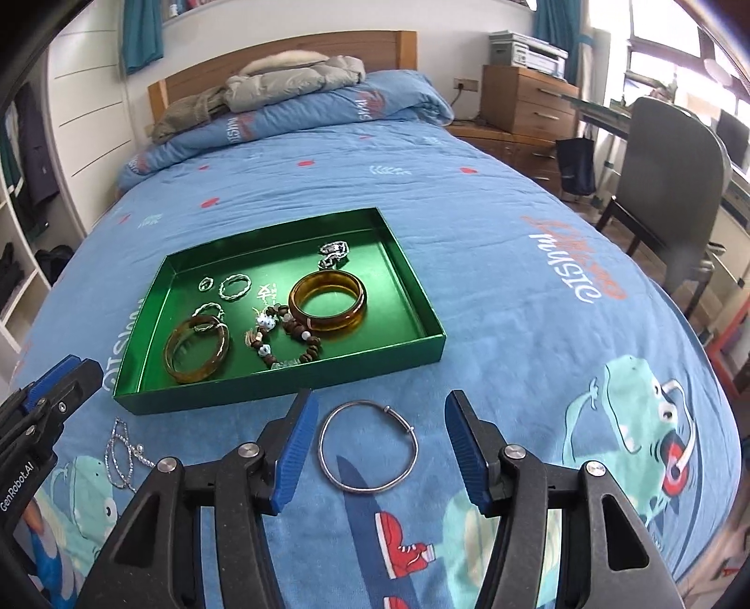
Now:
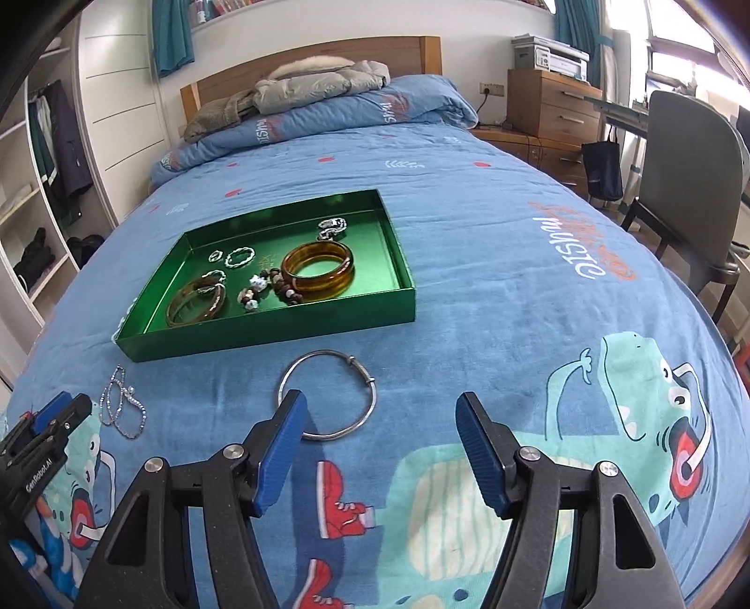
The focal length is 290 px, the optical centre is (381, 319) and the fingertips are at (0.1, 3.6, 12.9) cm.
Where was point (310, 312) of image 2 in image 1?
[335, 361]
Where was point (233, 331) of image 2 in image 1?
[252, 384]
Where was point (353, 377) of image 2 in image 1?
[391, 427]
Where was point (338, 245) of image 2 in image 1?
[346, 275]
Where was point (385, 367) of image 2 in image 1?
[419, 413]
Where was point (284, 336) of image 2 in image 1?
[308, 385]
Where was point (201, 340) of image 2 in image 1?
[215, 395]
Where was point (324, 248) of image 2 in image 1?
[329, 277]
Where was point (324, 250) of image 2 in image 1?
[330, 280]
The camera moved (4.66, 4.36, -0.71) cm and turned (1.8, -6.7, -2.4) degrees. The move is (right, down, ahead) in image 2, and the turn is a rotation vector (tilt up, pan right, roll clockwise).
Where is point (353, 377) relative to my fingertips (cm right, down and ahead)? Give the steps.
Same point in image 1: (391, 427)
Lens distortion: small
Without the rotation = (391, 427) rotated by (-1.8, 6.7, 2.4) degrees = (421, 440)
Shift in x = 421 − 353 = 68 px
Pixels from centre = 421 − 381 = 40 px
Depth = (focal length × move right − pixels from centre × move ahead) / shift = (290 × 4.66 − 40 × (-0.71)) / 68 = (1351.4 − (-28.4)) / 68 = 1379.8 / 68 = 20.3 cm
Right of the camera = (x − centre x) × depth / focal length = (353 − 381) × 20.3 / 290 = -2.0 cm
Down from the camera = (y − centre y) × depth / focal length = (377 − 319) × 20.3 / 290 = 4.1 cm
From the fingertips = (right, down, depth) − fingertips = (-2.0, 4.1, 20.3) − (0.1, 3.6, 12.9) = (-2.1, 0.5, 7.4) cm
Between the fingers? no
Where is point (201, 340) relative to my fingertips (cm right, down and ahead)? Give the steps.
Same point in image 1: (215, 395)
Lens distortion: too large to triangulate
Depth by eye ≈ 21.4 cm
Right of the camera ≈ -15.5 cm
Down from the camera ≈ 1.8 cm
From the fingertips = (right, down, depth) − fingertips = (-15.5, 1.8, 21.4) − (0.1, 3.6, 12.9) = (-15.6, -1.8, 8.5) cm
Between the fingers? no
